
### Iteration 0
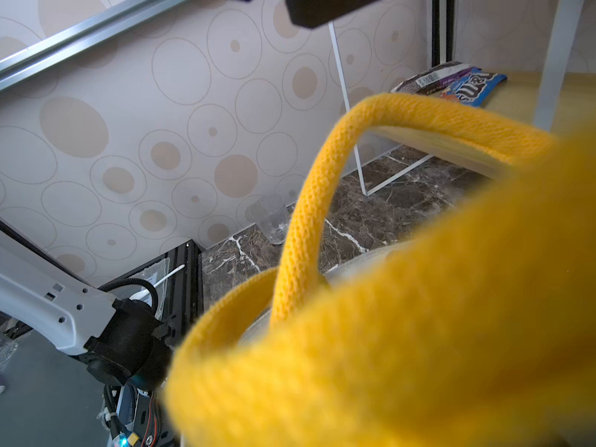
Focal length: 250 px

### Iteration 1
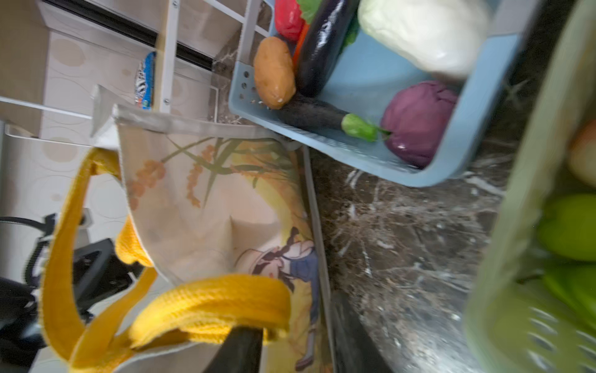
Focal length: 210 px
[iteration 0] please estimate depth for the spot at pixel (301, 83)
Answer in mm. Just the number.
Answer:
547
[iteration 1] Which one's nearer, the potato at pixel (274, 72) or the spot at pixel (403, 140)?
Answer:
spot at pixel (403, 140)
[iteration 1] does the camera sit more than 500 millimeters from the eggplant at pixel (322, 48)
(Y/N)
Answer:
N
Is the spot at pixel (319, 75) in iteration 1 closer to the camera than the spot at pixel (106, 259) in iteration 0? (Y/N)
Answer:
Y
